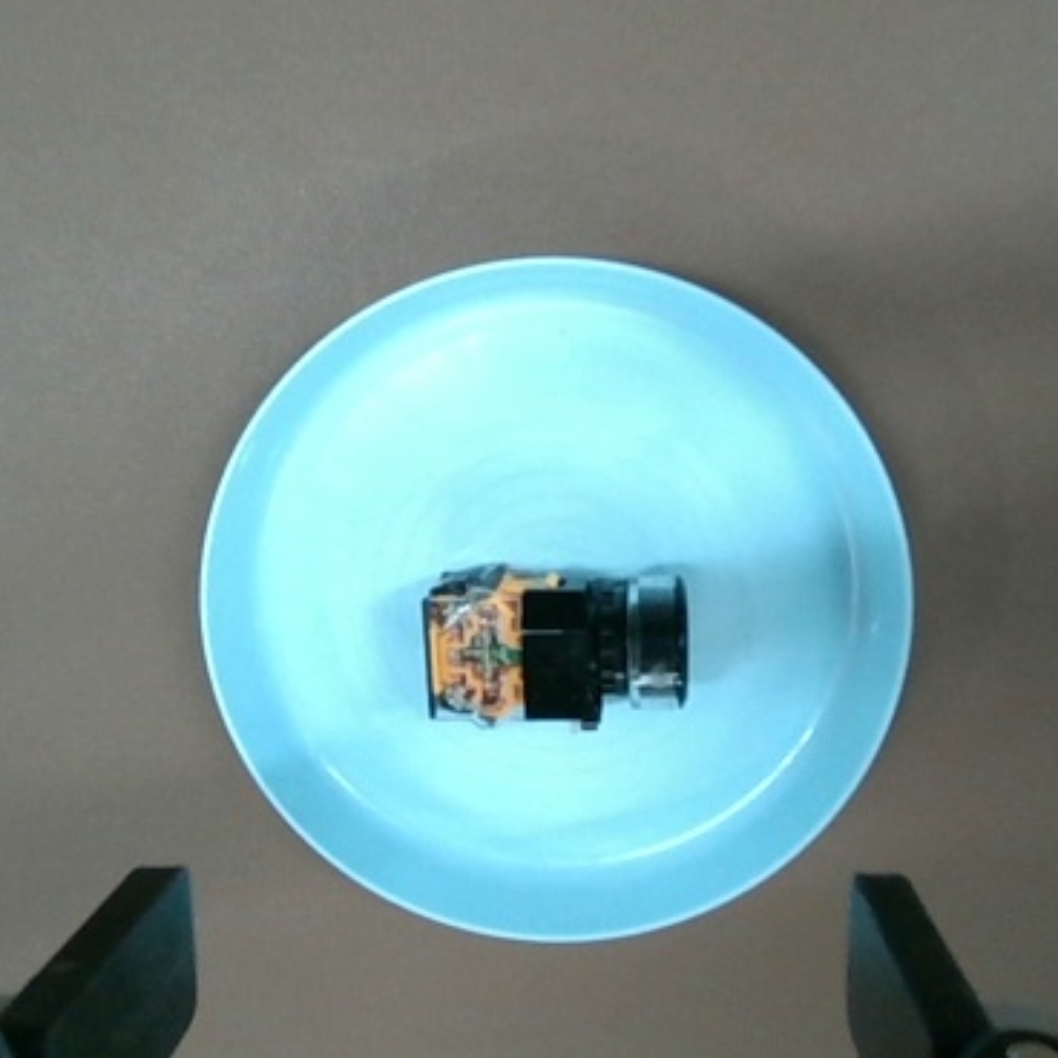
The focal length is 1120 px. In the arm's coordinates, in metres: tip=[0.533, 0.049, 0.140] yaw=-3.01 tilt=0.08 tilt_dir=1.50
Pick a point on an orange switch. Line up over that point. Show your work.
Orange switch: pixel (556, 654)
Spot straight below the gripper: (556, 684)
Gap right in the picture ≈ 0.000 m
Gap up in the picture ≈ 0.008 m
Picture right, in the arm's axes = (cos(yaw), sin(yaw)) = (cos(-3.01), sin(-3.01)) = (-0.991, -0.131)
Picture up, in the arm's axes = (-sin(yaw), cos(yaw)) = (0.131, -0.991)
Move = gap right * picture right + gap up * picture up = 0.000 * (-0.991, -0.131) + 0.008 * (0.131, -0.991) = (0.001, -0.008) m
Goal = tip + move = (0.533, 0.049) + (0.001, -0.008) = (0.534, 0.041) m
Length of the move = sqrt(0.001^2 + (-0.008)^2) = 0.008 m
Lined up already (within 0.02 m)? 0.008 < 0.02, so yes
